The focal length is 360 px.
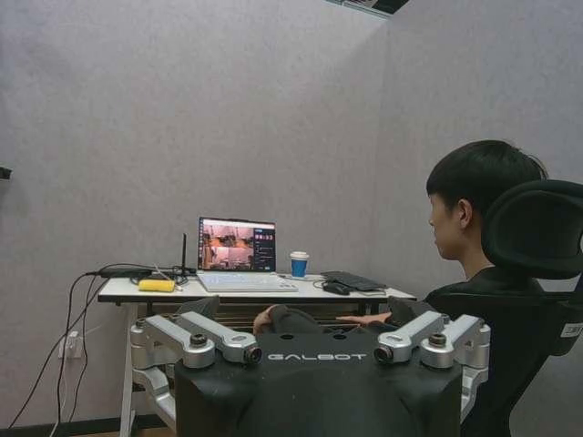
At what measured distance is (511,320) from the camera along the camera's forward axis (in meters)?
0.556

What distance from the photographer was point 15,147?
56.96 inches

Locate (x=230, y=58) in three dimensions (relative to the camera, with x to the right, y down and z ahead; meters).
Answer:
(-0.271, -0.784, 1.711)

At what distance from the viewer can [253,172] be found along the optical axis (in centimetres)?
176.5

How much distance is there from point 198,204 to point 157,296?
62.2cm

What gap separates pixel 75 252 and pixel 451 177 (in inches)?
59.37

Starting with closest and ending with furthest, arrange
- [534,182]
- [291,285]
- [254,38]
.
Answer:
[534,182] < [291,285] < [254,38]

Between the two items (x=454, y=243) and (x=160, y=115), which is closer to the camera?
(x=454, y=243)

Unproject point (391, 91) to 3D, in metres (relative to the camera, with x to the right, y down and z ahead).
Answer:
(0.555, -0.693, 1.897)

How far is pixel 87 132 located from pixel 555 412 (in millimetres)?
1945

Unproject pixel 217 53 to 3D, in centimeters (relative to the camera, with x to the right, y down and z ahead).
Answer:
(-33.3, -80.1, 169.1)

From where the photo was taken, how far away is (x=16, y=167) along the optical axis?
4.757 feet

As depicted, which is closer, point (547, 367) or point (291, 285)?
point (547, 367)

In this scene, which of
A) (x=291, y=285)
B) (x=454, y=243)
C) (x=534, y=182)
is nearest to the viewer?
(x=534, y=182)

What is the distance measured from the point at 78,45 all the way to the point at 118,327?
4.023ft

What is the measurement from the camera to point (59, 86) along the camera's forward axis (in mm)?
1489

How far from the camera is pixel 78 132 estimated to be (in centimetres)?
151.7

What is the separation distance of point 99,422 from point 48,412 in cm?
20.9

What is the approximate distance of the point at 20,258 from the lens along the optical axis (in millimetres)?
1463

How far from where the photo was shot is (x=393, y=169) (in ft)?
5.996

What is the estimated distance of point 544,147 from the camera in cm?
109.5

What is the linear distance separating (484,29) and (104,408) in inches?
87.20

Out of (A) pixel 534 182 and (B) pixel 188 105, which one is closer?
(A) pixel 534 182
